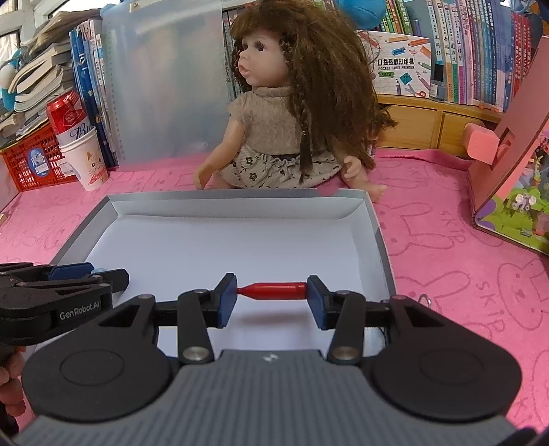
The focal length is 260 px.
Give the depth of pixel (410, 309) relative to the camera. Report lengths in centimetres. It's about 7.8 centimetres away.
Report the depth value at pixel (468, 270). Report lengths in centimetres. 18.3 centimetres.
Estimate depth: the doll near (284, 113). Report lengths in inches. Estimated at 10.4 inches.
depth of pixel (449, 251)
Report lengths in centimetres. I'd say 20.4 centimetres.
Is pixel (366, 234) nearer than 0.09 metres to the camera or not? no
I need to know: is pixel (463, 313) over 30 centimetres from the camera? no
